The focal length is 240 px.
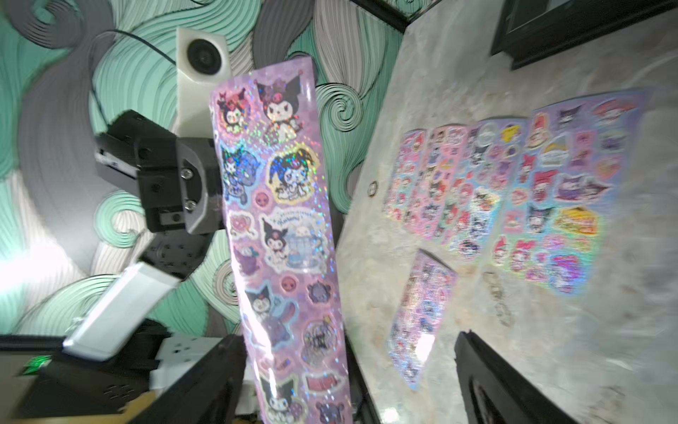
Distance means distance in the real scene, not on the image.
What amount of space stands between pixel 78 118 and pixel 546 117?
2.830ft

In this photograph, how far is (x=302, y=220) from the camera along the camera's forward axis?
0.12m

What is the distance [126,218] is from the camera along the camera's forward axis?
0.61m

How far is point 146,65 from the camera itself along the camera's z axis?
54.1cm

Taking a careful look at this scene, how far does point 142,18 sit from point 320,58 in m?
0.40

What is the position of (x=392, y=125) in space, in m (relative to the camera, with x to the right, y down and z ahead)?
(0.110, -0.183, 0.554)

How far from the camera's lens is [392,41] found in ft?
2.17

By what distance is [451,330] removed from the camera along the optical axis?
0.30 meters

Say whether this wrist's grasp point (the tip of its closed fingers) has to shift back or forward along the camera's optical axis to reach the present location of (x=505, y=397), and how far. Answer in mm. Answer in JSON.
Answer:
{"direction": "back", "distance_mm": 27}

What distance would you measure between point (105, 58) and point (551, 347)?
877mm

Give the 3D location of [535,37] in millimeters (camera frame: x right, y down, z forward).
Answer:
(202, -170, 253)

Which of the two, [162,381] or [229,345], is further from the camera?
[162,381]

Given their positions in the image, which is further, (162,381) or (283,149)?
(162,381)

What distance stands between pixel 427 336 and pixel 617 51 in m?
0.34

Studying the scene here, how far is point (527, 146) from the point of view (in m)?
0.26

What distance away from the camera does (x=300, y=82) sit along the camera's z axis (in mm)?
117

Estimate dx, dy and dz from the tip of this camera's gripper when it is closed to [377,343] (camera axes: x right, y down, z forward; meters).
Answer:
(0.059, 0.181, 0.346)

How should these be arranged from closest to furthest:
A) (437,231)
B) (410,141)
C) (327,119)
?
(437,231) → (410,141) → (327,119)

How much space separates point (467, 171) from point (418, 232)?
11.7cm

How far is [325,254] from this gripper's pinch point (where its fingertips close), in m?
0.04

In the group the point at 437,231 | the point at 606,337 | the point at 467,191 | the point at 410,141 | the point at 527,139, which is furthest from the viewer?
the point at 410,141

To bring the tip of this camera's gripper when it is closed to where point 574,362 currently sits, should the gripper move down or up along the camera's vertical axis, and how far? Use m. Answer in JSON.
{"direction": "down", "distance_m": 0.065}

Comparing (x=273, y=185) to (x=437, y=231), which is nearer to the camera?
(x=273, y=185)

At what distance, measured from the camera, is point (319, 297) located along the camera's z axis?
12.5cm

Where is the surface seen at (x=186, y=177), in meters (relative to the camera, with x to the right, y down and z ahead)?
(-0.120, -0.023, 0.180)

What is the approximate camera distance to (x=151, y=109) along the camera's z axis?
0.57 m

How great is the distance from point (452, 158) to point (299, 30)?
0.51m
